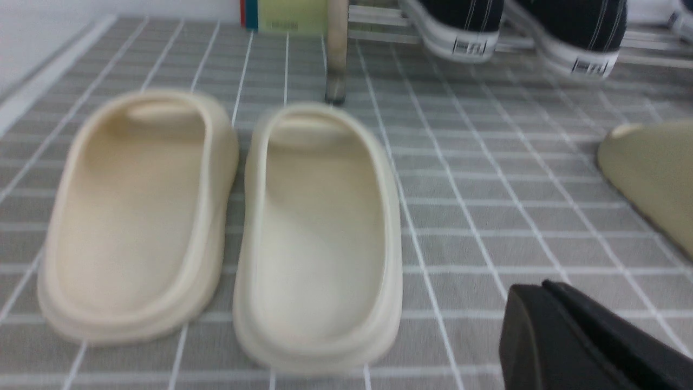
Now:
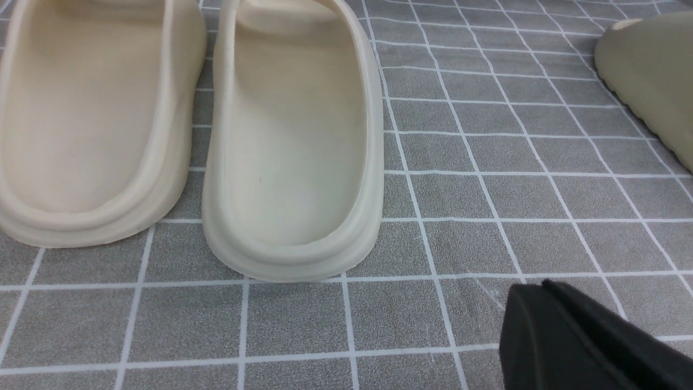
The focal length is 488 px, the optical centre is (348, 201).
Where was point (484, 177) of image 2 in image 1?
[499, 275]
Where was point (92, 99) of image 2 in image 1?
[138, 208]
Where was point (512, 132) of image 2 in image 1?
[523, 231]
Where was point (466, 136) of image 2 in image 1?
[480, 236]
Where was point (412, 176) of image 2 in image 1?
[430, 275]
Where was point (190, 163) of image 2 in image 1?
[223, 264]
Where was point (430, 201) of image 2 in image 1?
[447, 298]
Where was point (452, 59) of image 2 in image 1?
[462, 162]
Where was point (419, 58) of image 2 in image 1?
[432, 164]
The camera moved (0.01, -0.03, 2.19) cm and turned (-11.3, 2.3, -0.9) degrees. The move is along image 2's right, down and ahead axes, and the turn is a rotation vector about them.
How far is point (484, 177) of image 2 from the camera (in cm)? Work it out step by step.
Same point in image 1: (499, 275)
Lens distortion: small
Without the rotation = (499, 275) rotated by (11.3, -2.3, 0.9) degrees = (476, 180)
Shift in x = 476 - 484 = -8 px, too small to triangulate
Depth by eye ≈ 30.9 cm
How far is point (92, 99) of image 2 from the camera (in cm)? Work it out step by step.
Same point in image 1: (138, 208)
Lens distortion: small
Without the rotation = (138, 208) rotated by (11.3, -2.3, 0.9) degrees = (111, 106)
Shift in x = 111 - 92 = 19 px
Pixels from centre = 111 - 348 = -237 px
Depth = (focal length × move right - pixels from centre × move ahead) / shift = (488 × 0.01 - (-237) × 2.19) / 19 = (4.88 - (-519.03)) / 19 = 523.91 / 19 = 27.6 cm
